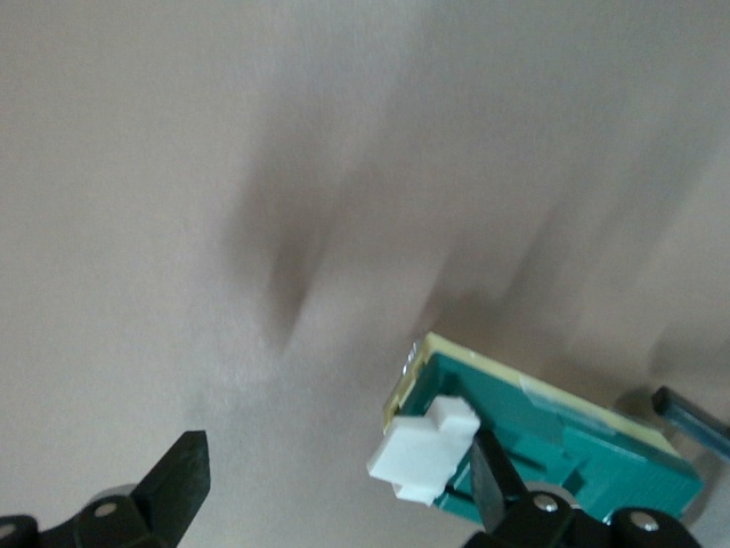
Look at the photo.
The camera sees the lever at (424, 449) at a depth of 148 millimetres.
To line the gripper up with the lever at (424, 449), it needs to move 30 millimetres right.
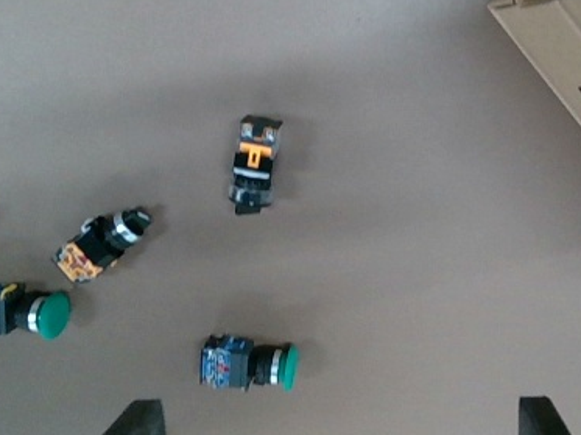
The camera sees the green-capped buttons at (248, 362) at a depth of 503 millimetres.
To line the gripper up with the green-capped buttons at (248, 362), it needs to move 98 millimetres left.
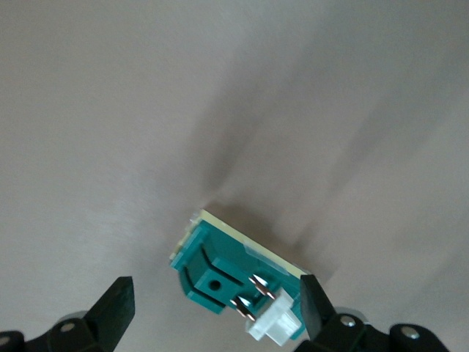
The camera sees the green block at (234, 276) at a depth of 191 millimetres.
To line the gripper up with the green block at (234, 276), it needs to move 10 millimetres right.
